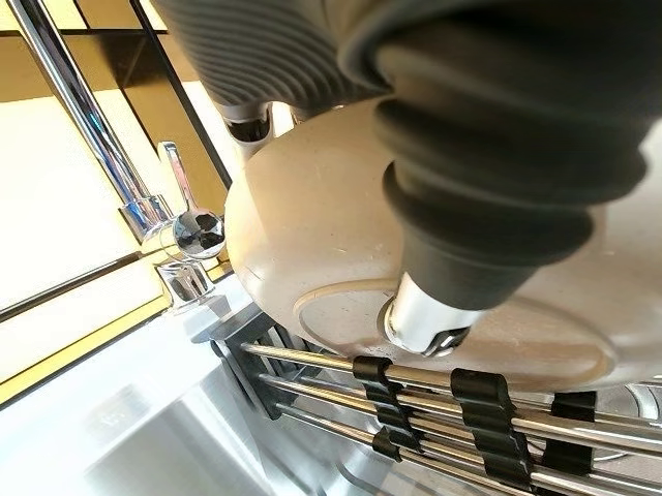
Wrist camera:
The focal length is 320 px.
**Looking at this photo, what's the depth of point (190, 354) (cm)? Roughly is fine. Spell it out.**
Thirty-two centimetres.

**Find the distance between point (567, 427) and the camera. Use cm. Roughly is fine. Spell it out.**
Fifteen centimetres.

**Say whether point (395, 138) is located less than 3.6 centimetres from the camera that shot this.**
Nope.

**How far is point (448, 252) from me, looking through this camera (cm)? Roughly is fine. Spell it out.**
Six centimetres.

